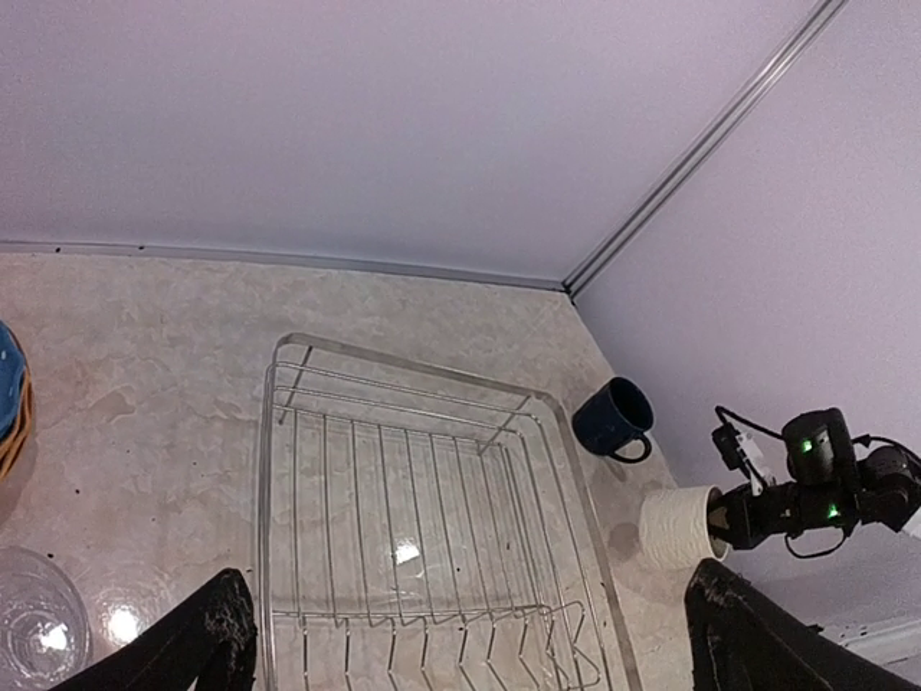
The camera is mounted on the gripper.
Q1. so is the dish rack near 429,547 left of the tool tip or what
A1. yes

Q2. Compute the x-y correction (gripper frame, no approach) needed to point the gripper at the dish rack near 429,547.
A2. 3.2 centimeters left, 30.1 centimeters down

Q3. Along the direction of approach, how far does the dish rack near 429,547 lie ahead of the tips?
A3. 27.9 centimeters

